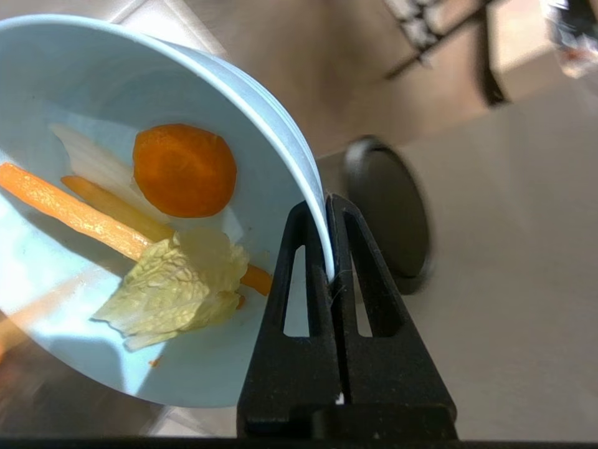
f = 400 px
(1) Which is closer to the camera if you compare the spot at (x=455, y=168) and the spot at (x=491, y=396)? Tell me briefly.
Solution: The spot at (x=491, y=396).
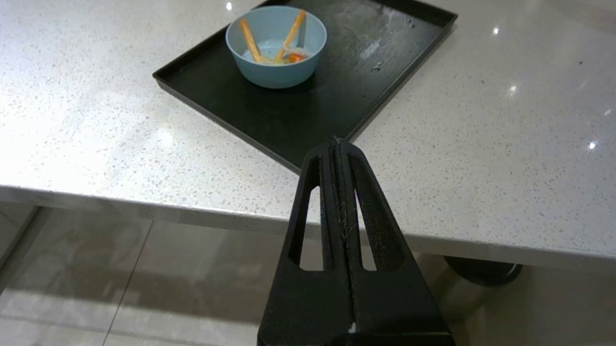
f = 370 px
(2) Which is closer to the camera if you compare the spot at (x=11, y=67) and the steel bin at (x=473, y=287)? Tell me briefly.
Solution: The spot at (x=11, y=67).
